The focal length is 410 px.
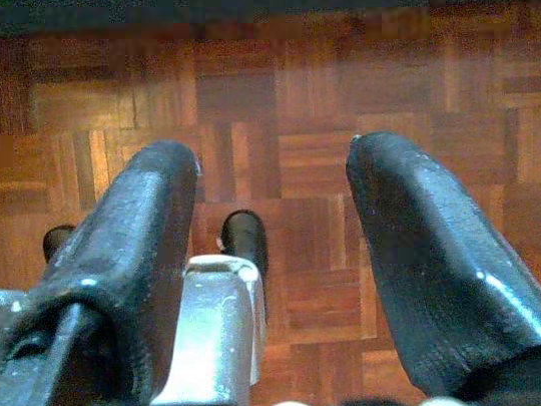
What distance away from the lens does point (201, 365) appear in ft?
0.521

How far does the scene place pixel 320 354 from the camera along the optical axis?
2.365 feet

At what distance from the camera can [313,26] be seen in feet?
2.143

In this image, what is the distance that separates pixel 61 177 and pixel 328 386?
1.961 ft

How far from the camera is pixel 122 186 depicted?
0.069 m

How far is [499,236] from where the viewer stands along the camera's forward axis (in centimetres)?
6.2

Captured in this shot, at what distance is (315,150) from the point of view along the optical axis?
2.236ft

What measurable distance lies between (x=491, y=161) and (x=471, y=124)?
0.076 meters

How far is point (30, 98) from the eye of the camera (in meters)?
0.643

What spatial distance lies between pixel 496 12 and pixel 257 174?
48.0cm

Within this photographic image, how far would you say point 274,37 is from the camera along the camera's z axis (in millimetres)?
653

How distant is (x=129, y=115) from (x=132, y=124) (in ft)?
0.050

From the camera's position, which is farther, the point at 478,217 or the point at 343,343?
the point at 343,343

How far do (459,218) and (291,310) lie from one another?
0.672m

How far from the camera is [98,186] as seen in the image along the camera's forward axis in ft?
2.186

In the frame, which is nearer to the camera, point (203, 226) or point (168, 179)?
point (168, 179)

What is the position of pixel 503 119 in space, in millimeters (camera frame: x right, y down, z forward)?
(404, -144, 692)

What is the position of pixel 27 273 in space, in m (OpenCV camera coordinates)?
(-0.414, 0.120, 0.671)

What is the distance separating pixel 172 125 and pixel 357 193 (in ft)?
2.002

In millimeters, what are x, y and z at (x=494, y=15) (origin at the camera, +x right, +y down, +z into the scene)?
(372, -311, 665)

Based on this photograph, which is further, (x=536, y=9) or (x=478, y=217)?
(x=536, y=9)
